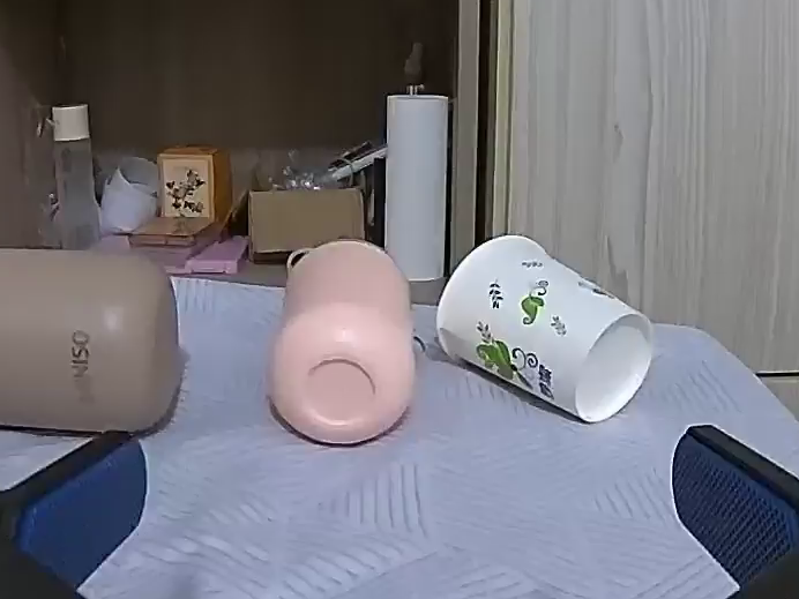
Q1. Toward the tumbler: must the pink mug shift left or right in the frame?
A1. left

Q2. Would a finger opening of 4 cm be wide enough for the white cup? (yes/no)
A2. no

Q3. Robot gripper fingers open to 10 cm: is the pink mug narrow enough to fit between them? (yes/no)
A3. yes

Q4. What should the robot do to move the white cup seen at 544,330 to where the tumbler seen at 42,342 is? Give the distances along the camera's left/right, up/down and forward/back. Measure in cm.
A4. 19.6 to the left, 0.1 down, 5.5 back

